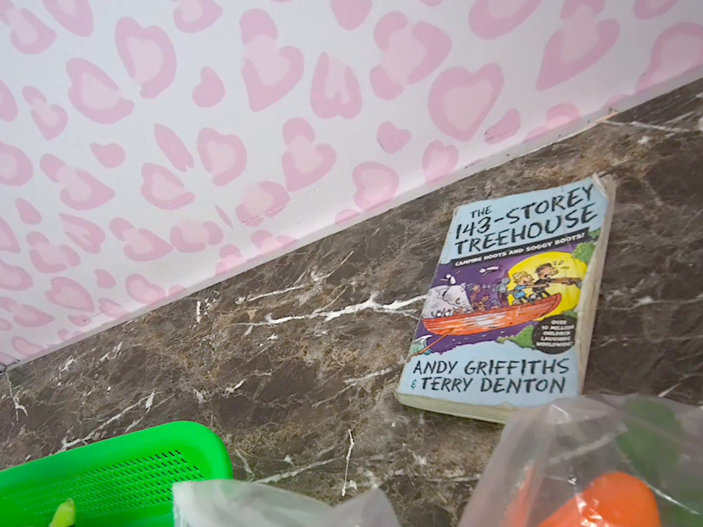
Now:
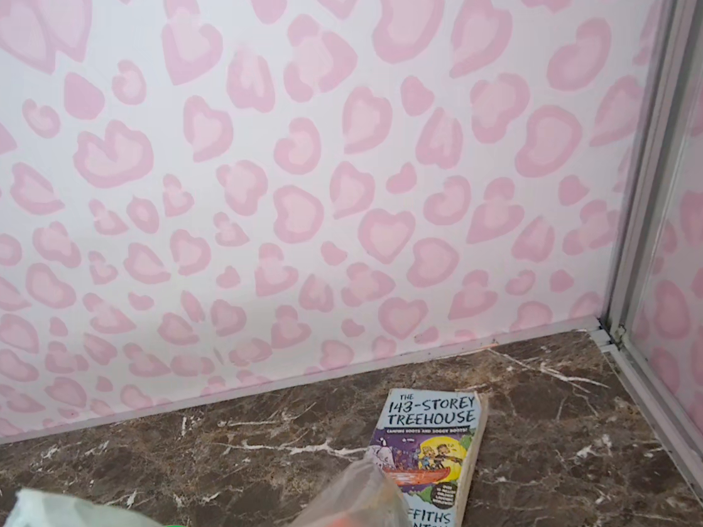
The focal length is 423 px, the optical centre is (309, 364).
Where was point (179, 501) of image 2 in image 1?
[201, 396]
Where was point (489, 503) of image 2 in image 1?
[627, 338]
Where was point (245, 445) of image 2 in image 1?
[270, 319]
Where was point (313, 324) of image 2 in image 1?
[337, 142]
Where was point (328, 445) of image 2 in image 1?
[374, 300]
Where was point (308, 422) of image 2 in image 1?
[345, 277]
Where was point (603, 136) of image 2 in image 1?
out of view
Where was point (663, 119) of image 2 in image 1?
out of view
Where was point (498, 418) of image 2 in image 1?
[630, 214]
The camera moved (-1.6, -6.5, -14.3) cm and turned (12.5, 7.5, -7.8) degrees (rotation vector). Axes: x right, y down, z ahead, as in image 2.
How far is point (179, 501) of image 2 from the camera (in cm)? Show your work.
Match in image 1: (201, 396)
Lens distortion: small, but non-square pixels can throw off triangulation
Depth ≈ 59.8 cm
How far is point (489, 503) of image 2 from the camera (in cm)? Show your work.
Match in image 1: (627, 338)
Lens distortion: small, but non-square pixels can throw off triangulation
Depth ≈ 46.9 cm
